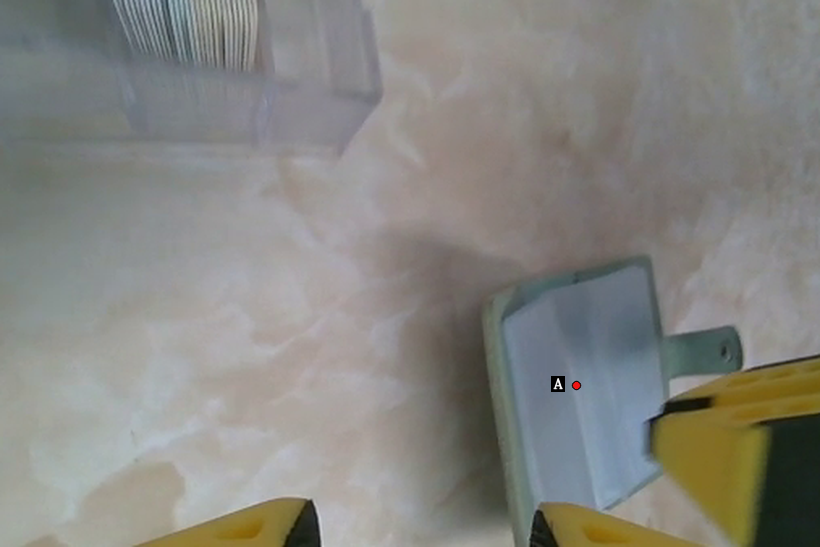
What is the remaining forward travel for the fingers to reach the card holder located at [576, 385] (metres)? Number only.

0.142

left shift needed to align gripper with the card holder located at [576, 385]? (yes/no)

no

